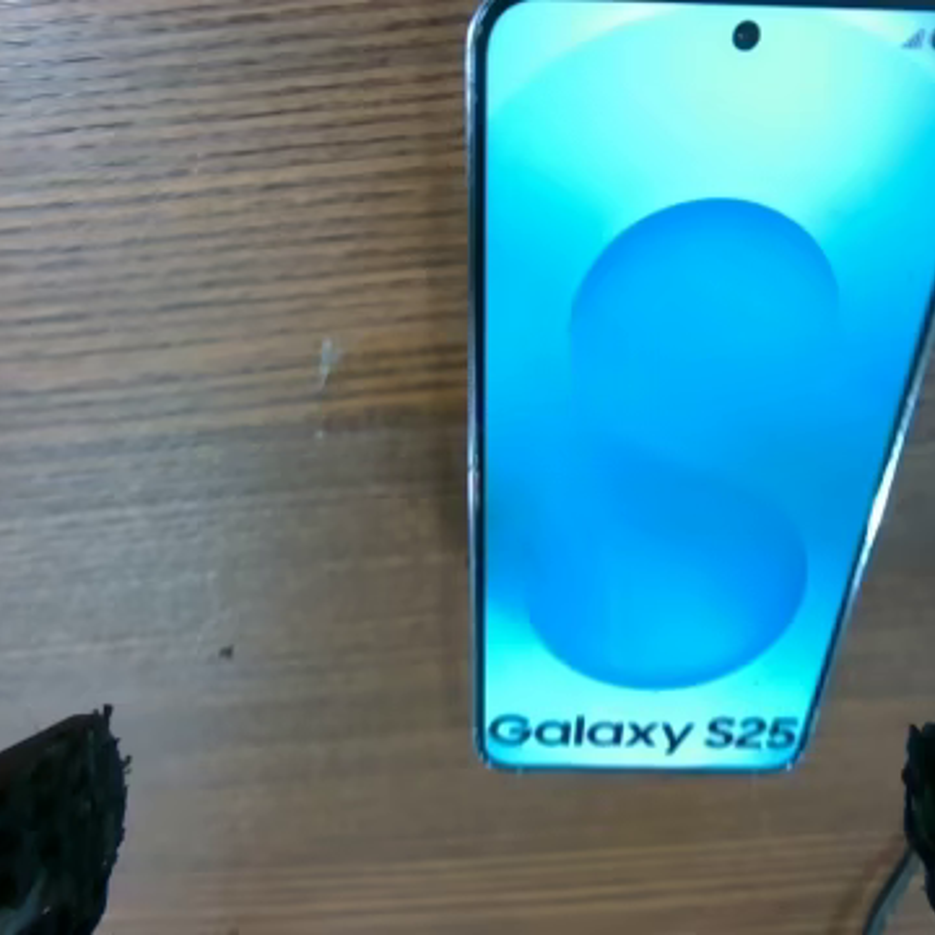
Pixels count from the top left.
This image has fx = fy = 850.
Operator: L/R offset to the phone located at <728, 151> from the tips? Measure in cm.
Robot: About 2.7 cm to the right.
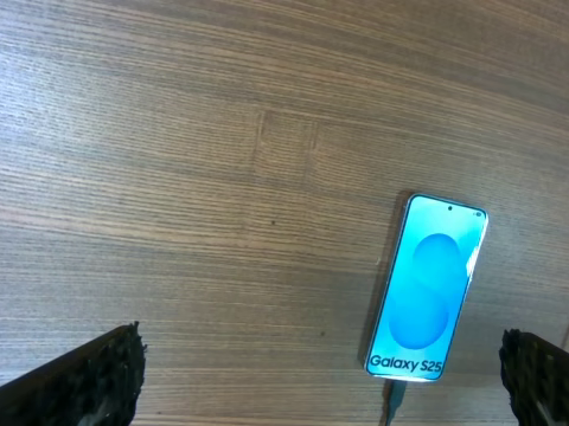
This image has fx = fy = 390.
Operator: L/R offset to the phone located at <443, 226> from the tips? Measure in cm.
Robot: About 8.7 cm to the right.
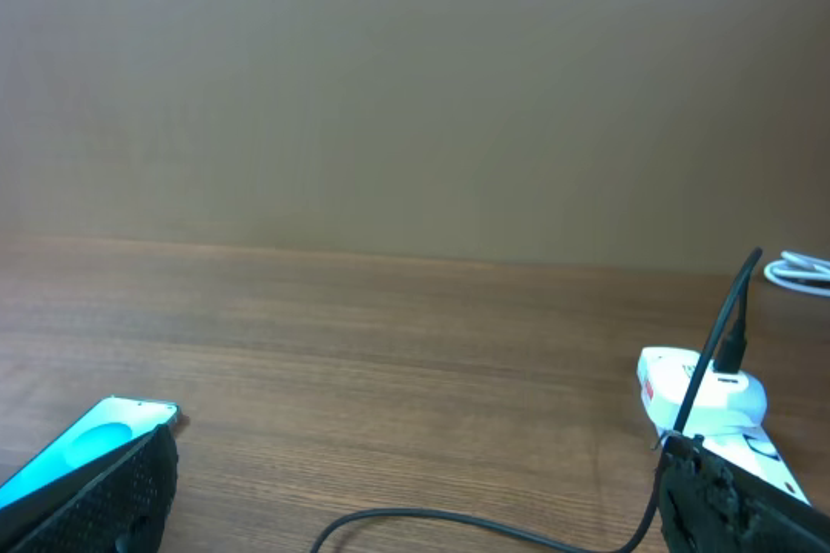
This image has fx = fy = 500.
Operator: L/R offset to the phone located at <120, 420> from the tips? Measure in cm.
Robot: About 21.7 cm to the left.
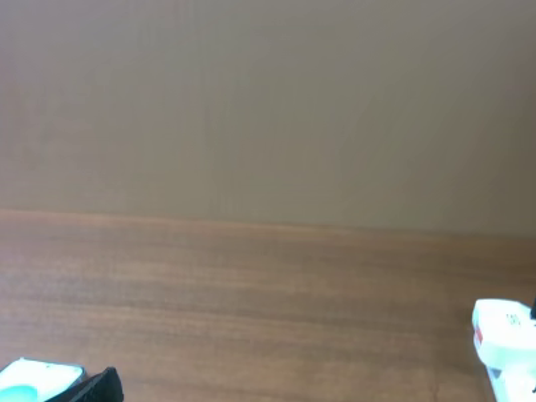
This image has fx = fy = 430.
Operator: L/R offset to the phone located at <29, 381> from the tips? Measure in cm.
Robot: About 23.7 cm to the left.
